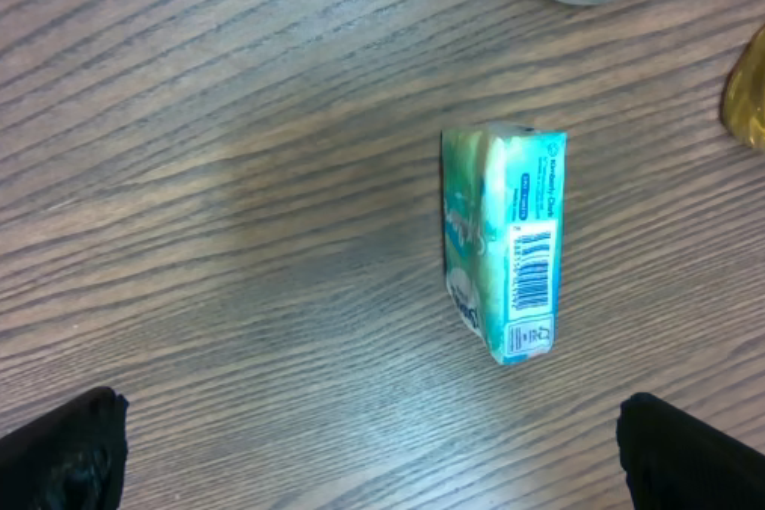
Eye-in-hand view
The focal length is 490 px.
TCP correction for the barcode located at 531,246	0.046 m to the right, 0.005 m up
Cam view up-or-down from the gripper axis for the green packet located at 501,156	Up
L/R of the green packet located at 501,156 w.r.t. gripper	Right
